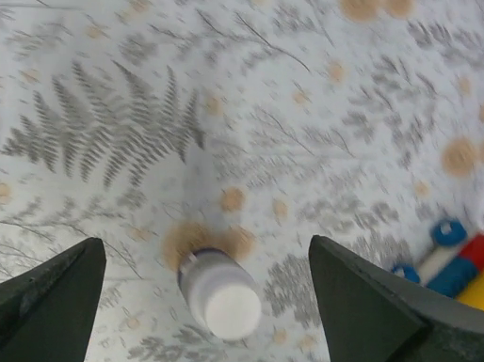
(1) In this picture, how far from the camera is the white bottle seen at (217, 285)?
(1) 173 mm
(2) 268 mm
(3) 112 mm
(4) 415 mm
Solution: 2
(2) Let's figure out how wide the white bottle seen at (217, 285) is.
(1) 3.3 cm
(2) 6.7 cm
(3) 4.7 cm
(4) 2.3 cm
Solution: 3
